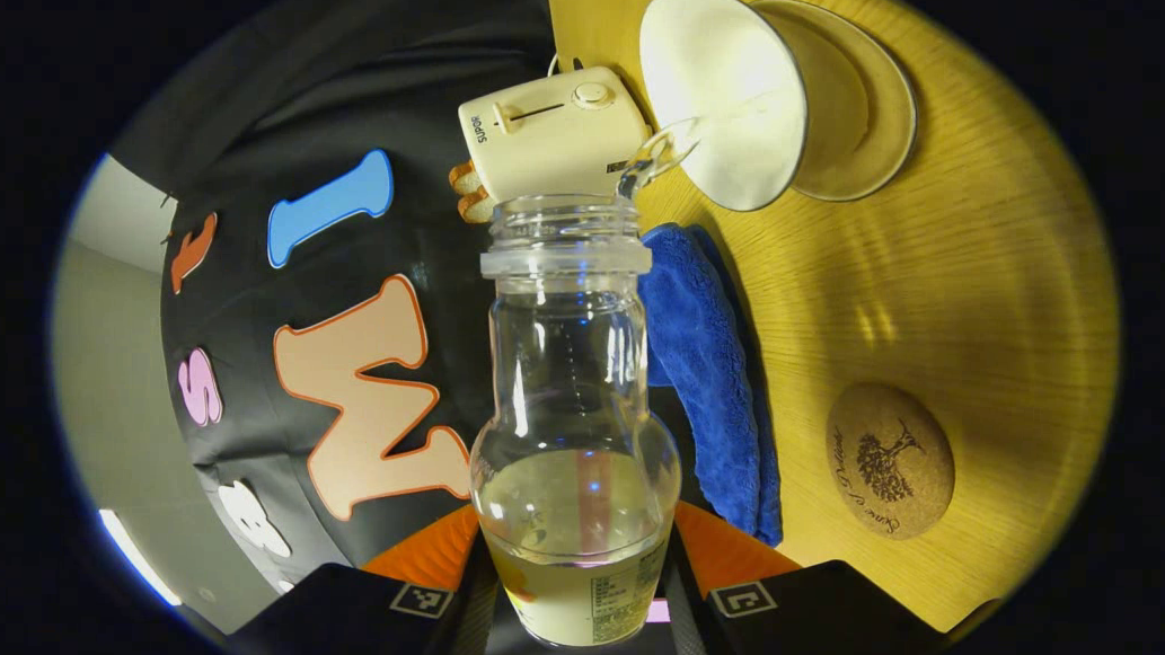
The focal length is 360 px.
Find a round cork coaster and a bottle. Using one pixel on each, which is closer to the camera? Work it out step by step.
Round cork coaster: at (876, 437), depth ≈ 14.1 cm
Bottle: at (575, 452), depth ≈ 8.6 cm
Compare the depths: 8.6 < 14.1
Answer: bottle
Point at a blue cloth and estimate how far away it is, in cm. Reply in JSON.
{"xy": [705, 362], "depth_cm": 32.2}
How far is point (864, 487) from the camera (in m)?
0.155
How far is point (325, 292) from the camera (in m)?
0.526
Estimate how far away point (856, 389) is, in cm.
15.9
